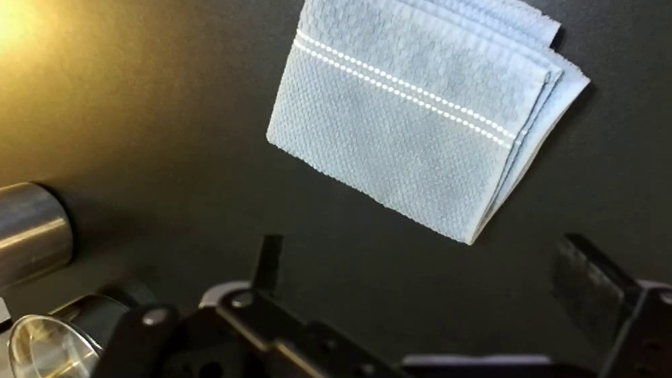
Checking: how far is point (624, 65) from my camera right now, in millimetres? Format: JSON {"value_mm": 371}
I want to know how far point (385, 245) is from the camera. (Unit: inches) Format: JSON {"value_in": 19.0}
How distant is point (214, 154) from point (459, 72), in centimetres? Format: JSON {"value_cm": 27.6}
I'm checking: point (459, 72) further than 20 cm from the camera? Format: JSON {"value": true}
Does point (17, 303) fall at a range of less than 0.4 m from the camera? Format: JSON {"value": false}
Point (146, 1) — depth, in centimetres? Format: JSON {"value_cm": 52.0}
